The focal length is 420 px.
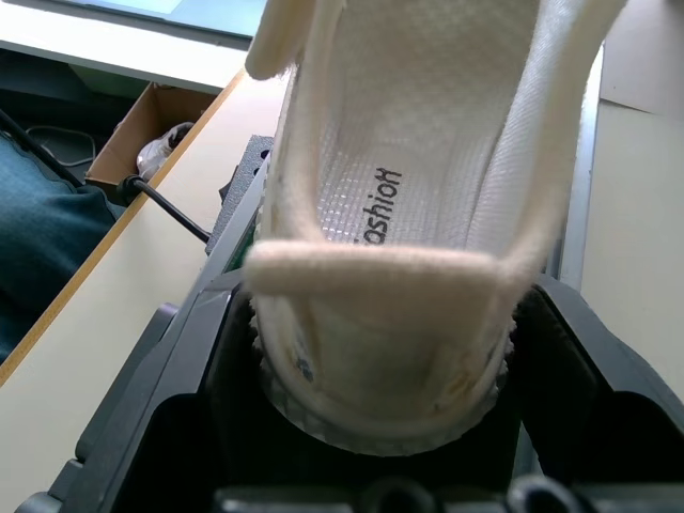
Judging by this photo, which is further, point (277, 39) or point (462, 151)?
point (462, 151)

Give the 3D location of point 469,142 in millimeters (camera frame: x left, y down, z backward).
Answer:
(-30, -27, -97)

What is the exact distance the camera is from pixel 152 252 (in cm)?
18.9

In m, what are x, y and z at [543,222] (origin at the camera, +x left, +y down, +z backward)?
(-0.030, -0.006, -0.062)

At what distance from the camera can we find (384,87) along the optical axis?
0.106m

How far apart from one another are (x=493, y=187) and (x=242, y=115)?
0.187 meters

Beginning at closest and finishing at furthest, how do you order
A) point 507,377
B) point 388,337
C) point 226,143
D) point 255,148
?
point 388,337
point 507,377
point 255,148
point 226,143

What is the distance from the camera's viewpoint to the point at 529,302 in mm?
77

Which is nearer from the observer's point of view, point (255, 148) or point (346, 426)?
point (346, 426)

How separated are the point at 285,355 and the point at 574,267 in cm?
8.0

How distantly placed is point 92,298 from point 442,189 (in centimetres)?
15.5

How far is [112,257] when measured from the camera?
187 mm

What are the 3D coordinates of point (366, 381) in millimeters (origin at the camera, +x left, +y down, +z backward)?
(-4, 20, -68)

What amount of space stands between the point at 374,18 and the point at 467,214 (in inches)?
2.19

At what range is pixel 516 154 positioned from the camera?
68mm

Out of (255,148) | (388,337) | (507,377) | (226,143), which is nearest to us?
(388,337)

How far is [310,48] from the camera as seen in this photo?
2.70 inches

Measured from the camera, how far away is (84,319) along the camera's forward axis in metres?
0.171

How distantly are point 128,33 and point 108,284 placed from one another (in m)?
0.361

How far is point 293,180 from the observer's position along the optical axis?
0.214ft

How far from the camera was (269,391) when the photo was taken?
0.078m

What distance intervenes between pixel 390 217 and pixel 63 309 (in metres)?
0.153

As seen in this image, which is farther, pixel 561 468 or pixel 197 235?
pixel 197 235
